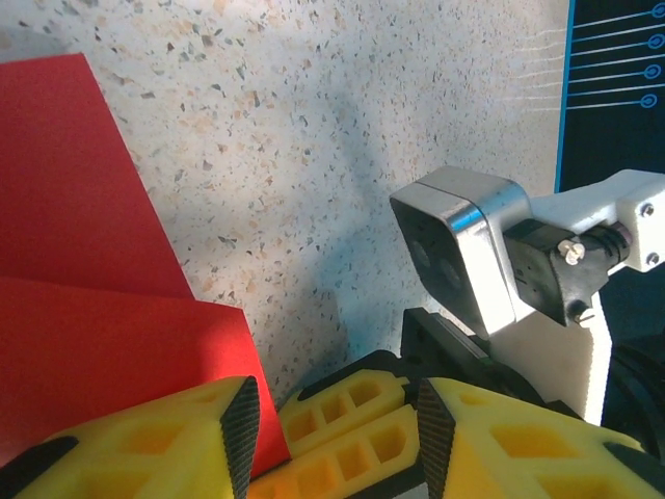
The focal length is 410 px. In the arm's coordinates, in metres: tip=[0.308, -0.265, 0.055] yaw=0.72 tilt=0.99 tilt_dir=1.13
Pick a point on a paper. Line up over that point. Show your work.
Paper: at (94, 312)
Where the gripper would land: (213, 352)
Offset right in the picture ≈ -0.038 m
Offset up in the picture ≈ 0.024 m
Picture right, in the arm's axes = (cos(yaw), sin(yaw)) = (cos(0.72), sin(0.72)) = (0.752, 0.659)
Picture up, in the arm's axes = (-sin(yaw), cos(yaw)) = (-0.659, 0.752)
Move = offset right × picture right + offset up × picture up = -0.038 × (0.752, 0.659) + 0.024 × (-0.659, 0.752) = (-0.044, -0.007) m
Target = tip + move = (0.308, -0.265) + (-0.044, -0.007) = (0.264, -0.272) m
Distance to move = √((-0.044)² + (-0.007)²) = 0.045 m
Already lined up (within 0.02 m)? 0.045 ≥ 0.02, so no
